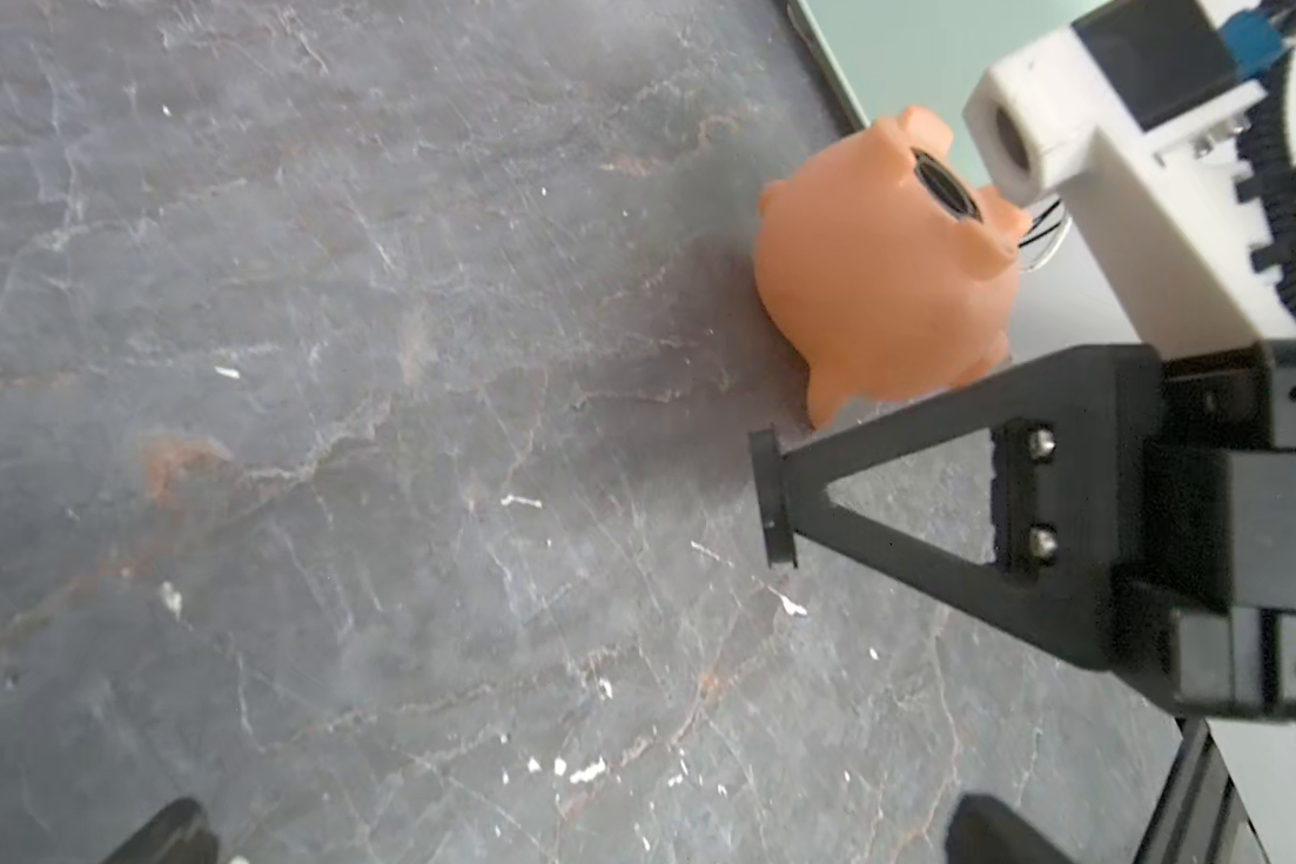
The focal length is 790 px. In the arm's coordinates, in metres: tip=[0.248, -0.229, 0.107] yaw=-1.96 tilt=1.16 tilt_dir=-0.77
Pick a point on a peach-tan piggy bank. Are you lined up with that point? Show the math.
Peach-tan piggy bank: at (875, 278)
Going straight down, the gripper lands at: (252, 842)
Offset right in the picture ≈ 0.191 m
Offset up in the picture ≈ 0.193 m
Picture right, in the arm's axes = (cos(yaw), sin(yaw)) = (cos(-1.96), sin(-1.96)) = (-0.379, -0.925)
Picture up, in the arm's axes = (-sin(yaw), cos(yaw)) = (0.925, -0.379)
Move = offset right · picture right + offset up · picture up = 0.191 · (-0.379, -0.925) + 0.193 · (0.925, -0.379) = (0.106, -0.250) m
New position = tip + move = (0.248, -0.229) + (0.106, -0.250) = (0.354, -0.479) m
Distance to move = √(0.106² + (-0.250)²) = 0.272 m
Lined up (within 0.02 m)? 0.272 ≥ 0.02, so no
